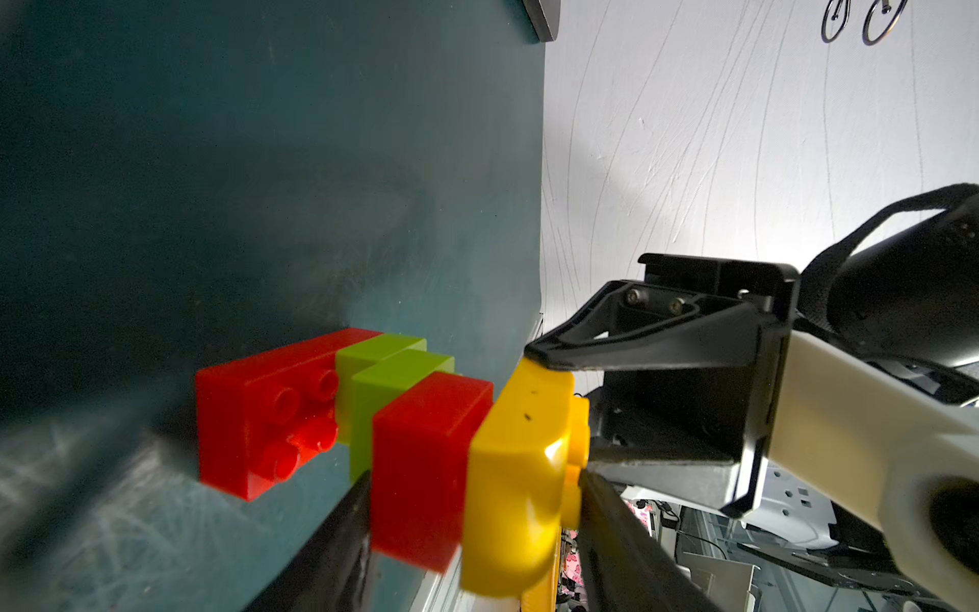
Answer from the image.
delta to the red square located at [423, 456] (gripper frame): Left: 1.3 centimetres, up: 2.8 centimetres, back: 1.3 centimetres
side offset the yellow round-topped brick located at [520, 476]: Right: 0.7 centimetres
